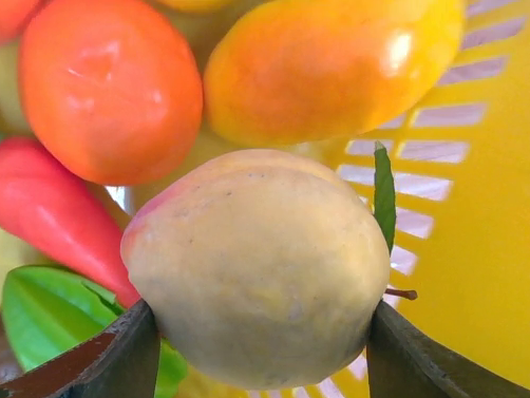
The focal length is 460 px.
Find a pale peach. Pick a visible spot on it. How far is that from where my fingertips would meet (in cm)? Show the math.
Where the fingertips would meet: at (266, 307), depth ≈ 14.9 cm
Pale peach: at (254, 249), depth ≈ 11.4 cm
Forward = object depth - fingertip depth = 11.4 - 14.9 = -3.5 cm
Right of the fingertips ≈ -0.3 cm
Down from the fingertips ≈ -1.8 cm
Distance = √(forward² + right² + down²) = √((-3.5)² + (-0.3)² + (-1.8)²) = 3.9 cm
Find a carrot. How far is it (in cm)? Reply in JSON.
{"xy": [53, 211], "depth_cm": 20.4}
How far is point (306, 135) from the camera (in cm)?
21.0
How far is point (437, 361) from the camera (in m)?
0.093
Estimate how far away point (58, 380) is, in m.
0.081
